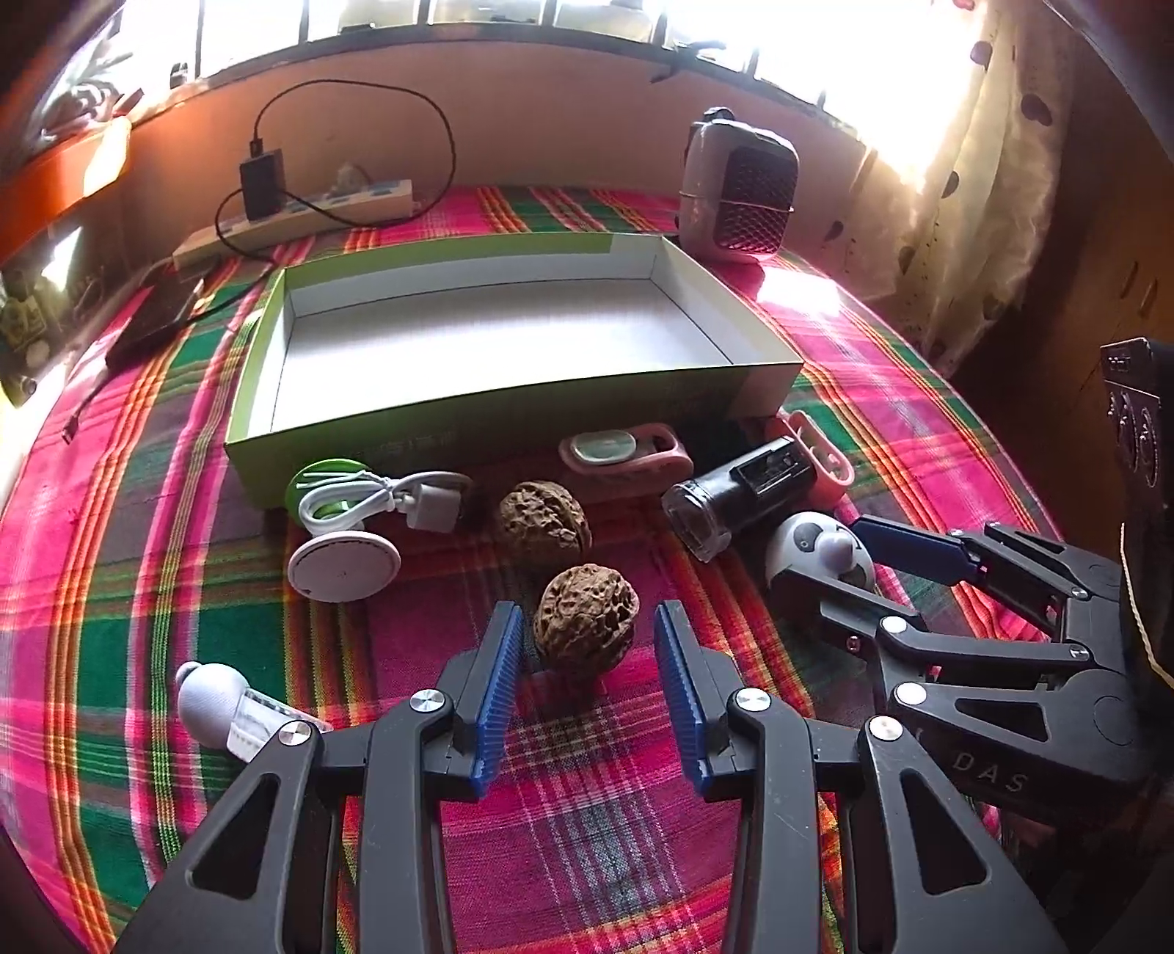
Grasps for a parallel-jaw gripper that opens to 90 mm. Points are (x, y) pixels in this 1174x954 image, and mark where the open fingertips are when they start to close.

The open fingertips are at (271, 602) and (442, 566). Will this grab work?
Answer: Yes

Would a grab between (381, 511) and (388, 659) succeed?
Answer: No

